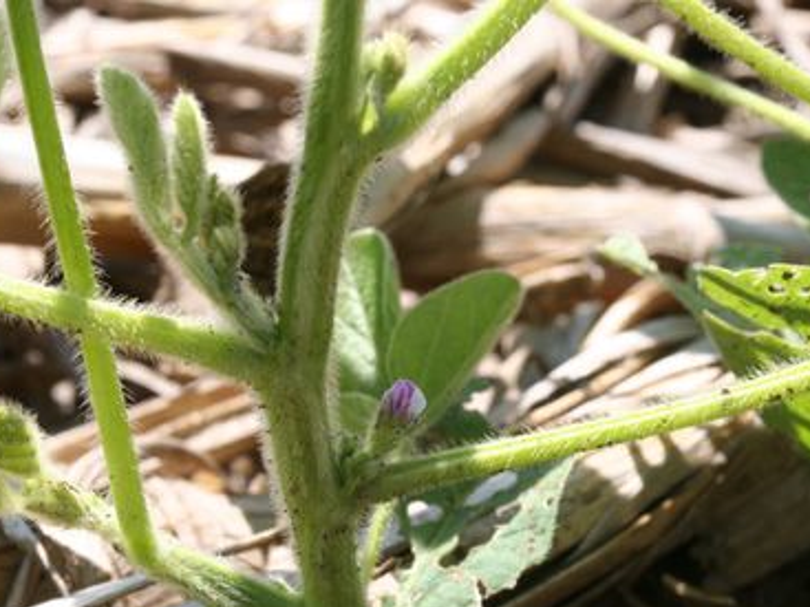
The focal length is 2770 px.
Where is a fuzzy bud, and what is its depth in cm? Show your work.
Pixel: (190, 162)
Edge pixels: (186, 93), (195, 232)
Size in pixels = sqrt((195 - 186)**2 + (232 - 93)**2) = 139 px
Physical size ~ 1.5 cm
Depth = focal length * physical size / size in pixels = 2770 * 1.5 / 139 = 29.9 cm
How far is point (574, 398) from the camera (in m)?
0.430
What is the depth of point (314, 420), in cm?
31.8
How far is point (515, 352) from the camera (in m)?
0.476
